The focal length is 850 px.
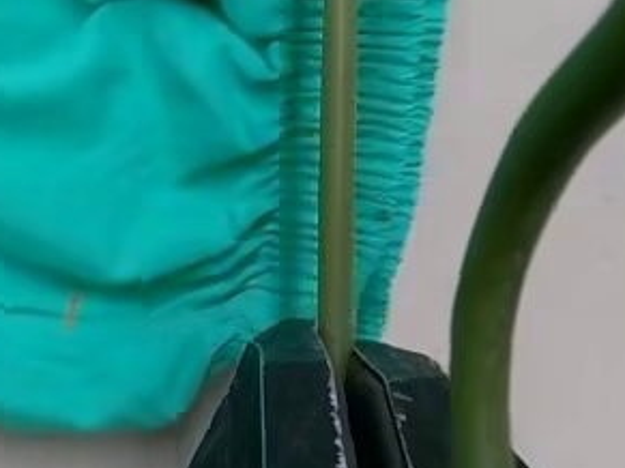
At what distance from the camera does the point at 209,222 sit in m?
0.131

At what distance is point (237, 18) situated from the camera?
0.451 feet

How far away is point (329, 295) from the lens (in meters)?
0.091

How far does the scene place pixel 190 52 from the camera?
0.136m

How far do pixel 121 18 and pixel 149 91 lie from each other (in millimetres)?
13

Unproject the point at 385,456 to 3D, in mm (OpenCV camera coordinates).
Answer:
(6, 18, 67)

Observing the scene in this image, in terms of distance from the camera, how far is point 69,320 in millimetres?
129

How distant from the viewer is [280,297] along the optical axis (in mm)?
129

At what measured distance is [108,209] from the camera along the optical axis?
0.130 meters

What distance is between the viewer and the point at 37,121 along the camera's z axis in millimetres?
131

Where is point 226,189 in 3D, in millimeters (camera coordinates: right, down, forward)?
(-13, -7, 133)

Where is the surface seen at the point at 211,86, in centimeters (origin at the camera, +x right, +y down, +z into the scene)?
(-1.6, -2.3, 13.5)

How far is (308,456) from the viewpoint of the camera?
65 mm
